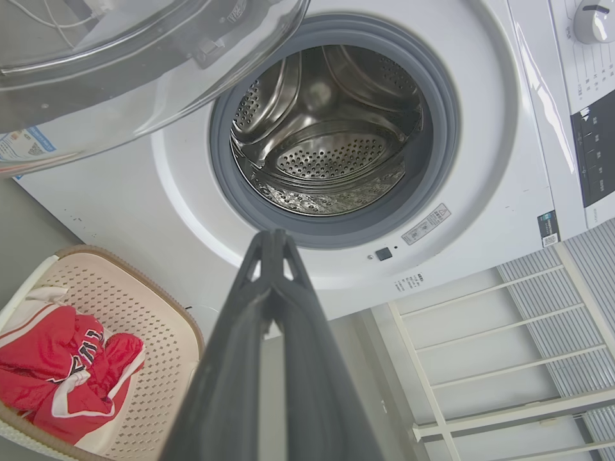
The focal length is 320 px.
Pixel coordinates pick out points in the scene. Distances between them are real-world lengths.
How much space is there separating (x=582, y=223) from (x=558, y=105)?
202 mm

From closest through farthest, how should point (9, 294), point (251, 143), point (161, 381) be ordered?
point (9, 294) < point (161, 381) < point (251, 143)

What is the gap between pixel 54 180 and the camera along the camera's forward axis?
0.47 meters

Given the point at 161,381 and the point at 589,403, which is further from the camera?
the point at 589,403

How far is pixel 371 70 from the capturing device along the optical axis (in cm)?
70.5

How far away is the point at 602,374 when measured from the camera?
4.780 ft

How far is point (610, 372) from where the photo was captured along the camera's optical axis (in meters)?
1.45

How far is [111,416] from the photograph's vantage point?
1.338 ft

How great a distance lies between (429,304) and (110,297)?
5.775 feet

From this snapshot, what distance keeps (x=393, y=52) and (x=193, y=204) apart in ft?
1.18

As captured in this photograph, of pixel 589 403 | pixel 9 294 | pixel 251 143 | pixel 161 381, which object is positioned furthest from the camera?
pixel 589 403

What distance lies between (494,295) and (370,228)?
1541 millimetres

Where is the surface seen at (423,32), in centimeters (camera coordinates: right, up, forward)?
(13.5, 23.0, 37.0)

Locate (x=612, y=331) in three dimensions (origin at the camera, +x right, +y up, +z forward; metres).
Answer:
(1.389, -0.461, 1.515)

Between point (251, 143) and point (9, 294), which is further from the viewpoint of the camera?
point (251, 143)

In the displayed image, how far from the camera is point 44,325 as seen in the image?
1.313ft

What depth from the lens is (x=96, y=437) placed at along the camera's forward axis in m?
0.44

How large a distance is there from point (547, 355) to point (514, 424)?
1.198ft

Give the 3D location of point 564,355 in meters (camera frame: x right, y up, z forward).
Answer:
(1.156, -0.566, 1.505)

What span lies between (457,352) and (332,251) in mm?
1547

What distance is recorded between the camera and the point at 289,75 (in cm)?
73.7

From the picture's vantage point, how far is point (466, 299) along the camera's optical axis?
181.2cm

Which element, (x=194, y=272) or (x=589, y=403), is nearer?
(x=194, y=272)
